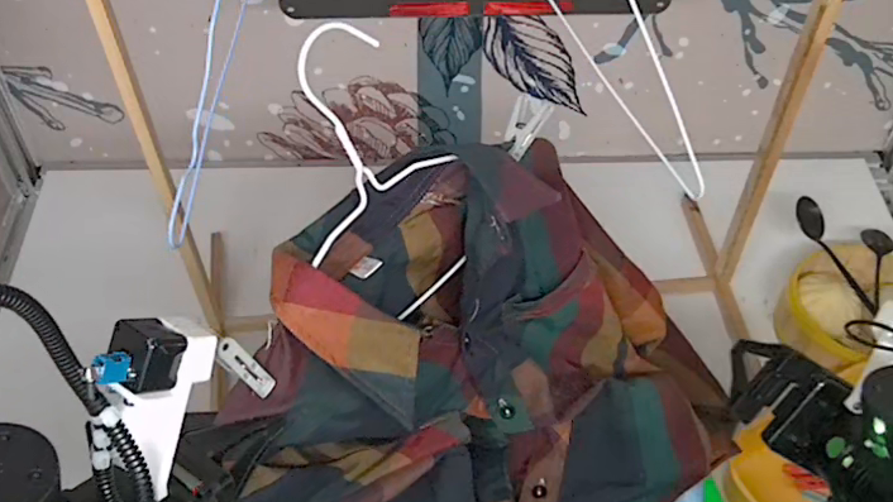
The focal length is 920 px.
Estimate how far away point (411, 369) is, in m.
0.591
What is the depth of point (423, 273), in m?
0.683
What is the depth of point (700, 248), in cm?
113.2
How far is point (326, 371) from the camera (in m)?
0.565
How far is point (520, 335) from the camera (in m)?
0.750
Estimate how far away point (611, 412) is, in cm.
73.9
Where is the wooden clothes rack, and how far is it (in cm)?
(189, 240), 94.3 cm
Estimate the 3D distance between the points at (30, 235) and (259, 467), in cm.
73.9
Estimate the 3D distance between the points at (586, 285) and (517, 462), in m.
0.164
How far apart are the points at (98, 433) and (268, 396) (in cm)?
12.3
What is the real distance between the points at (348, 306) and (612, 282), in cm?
34.0
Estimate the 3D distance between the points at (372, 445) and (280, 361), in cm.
14.5
